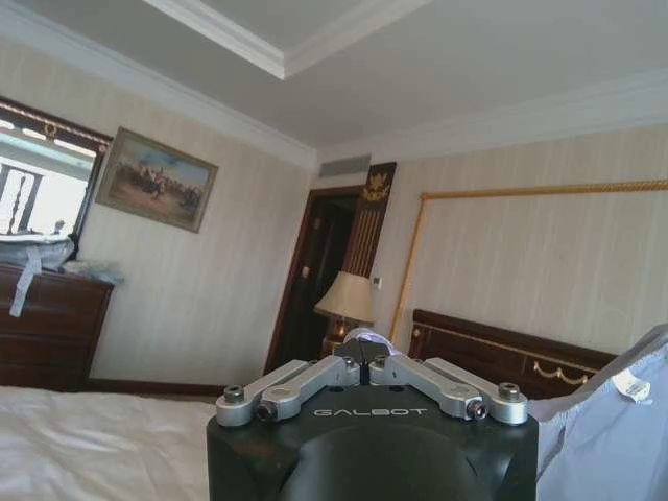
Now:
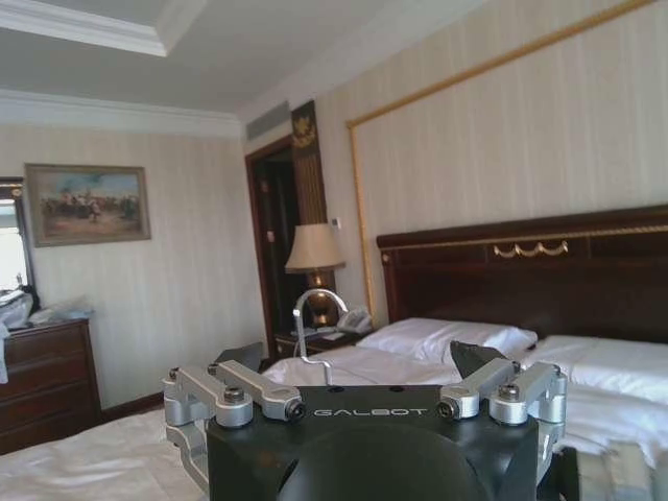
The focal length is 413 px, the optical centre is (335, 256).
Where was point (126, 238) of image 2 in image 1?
[176, 224]
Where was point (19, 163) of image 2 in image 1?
[116, 124]
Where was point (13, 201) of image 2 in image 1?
[95, 155]
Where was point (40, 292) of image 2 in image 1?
[81, 244]
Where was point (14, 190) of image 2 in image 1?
[101, 146]
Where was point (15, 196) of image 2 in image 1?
[99, 151]
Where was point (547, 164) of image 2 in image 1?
[614, 300]
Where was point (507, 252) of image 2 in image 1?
[548, 372]
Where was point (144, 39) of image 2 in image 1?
[271, 59]
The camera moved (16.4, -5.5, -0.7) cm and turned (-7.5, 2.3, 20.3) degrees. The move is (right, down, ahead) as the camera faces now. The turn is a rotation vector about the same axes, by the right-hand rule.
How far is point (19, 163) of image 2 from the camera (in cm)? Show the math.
Same point in image 1: (116, 124)
Lens distortion: small
Corrected for the turn = (116, 124) rotated by (7.5, -2.3, -20.3) degrees = (41, 153)
Disparity in x = 41 - 19 = 22 px
Pixels from centre = 41 - 335 = -294 px
Depth = (focal length * move right - pixels from centre * move ahead) / disparity = (413 * 16.4 - (-294) * (-0.7)) / 22 = (6773.2 - 205.8) / 22 = 6567.4 / 22 = 298.5 cm
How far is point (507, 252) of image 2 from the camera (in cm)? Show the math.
Same point in image 1: (548, 372)
Lens distortion: small
Corrected for the turn = (548, 372) rotated by (7.5, -2.3, -20.3) degrees = (541, 240)
Disparity in x = 541 - 507 = 34 px
Pixels from centre = 541 - 335 = 206 px
Depth = (focal length * move right - pixels from centre * move ahead) / disparity = (413 * 16.4 - 206 * (-0.7)) / 34 = (6773.2 - (-144.2)) / 34 = 6917.4 / 34 = 203.5 cm
